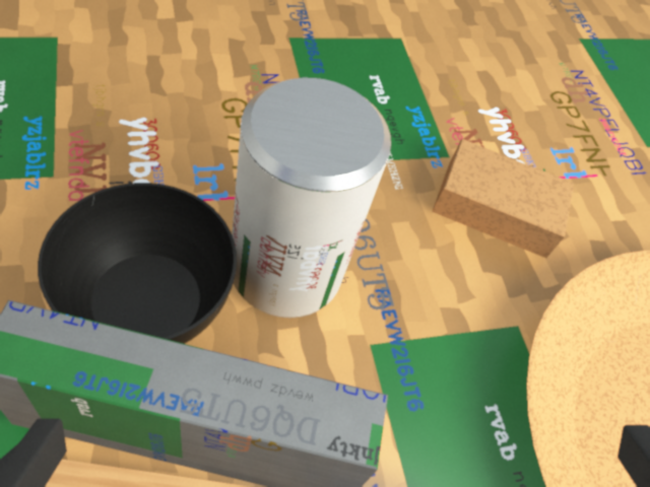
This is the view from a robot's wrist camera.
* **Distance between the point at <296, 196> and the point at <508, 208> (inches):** 7.2
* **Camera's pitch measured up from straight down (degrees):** 35
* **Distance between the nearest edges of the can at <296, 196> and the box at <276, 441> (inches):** 2.2
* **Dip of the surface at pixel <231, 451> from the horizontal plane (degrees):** 90
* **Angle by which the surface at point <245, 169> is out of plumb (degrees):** 0
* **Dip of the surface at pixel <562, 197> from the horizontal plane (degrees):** 0
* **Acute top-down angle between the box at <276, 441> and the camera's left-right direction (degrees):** 11
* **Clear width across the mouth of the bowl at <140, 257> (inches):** 3.5
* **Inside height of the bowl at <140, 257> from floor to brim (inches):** 1.7
